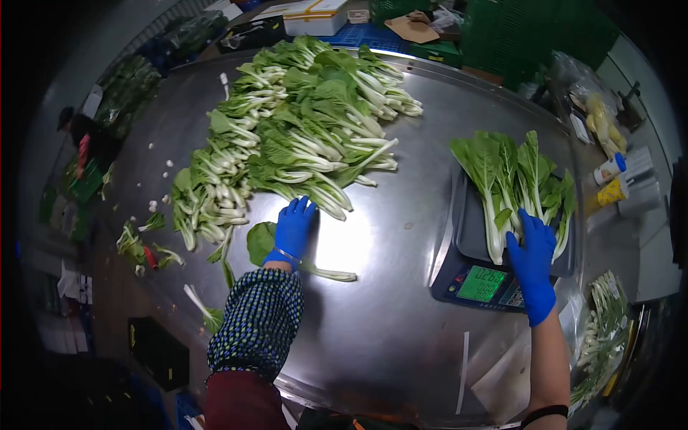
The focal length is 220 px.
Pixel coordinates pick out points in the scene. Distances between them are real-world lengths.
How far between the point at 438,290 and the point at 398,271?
100mm

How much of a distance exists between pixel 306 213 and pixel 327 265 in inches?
5.65

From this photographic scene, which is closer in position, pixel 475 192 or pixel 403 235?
pixel 475 192

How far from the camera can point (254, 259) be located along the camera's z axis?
1.602 ft

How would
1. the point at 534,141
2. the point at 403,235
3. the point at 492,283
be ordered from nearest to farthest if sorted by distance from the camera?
the point at 534,141
the point at 492,283
the point at 403,235

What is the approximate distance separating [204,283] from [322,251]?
1.176 feet

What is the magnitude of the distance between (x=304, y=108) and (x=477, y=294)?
1.886 feet

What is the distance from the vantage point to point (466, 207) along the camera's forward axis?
1.214 feet

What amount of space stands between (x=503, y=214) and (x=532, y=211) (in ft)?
0.289

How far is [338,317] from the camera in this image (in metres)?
0.448

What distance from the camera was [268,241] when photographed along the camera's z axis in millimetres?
482

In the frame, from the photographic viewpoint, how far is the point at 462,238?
0.354 meters

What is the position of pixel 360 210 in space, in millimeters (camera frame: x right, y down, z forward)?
(19, -4, 526)

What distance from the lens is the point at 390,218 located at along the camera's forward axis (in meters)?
0.510

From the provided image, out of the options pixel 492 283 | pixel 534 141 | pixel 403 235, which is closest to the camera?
pixel 534 141

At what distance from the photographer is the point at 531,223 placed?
27.1cm

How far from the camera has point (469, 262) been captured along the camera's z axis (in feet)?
1.228

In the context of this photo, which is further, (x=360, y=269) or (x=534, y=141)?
(x=360, y=269)

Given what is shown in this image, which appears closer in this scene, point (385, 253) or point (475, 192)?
point (475, 192)

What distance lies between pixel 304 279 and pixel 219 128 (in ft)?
1.562

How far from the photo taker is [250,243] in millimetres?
496

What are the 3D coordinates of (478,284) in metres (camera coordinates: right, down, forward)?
(0.261, 0.149, 0.386)

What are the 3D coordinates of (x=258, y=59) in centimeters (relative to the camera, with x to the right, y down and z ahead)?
(-32.9, -53.6, 58.1)
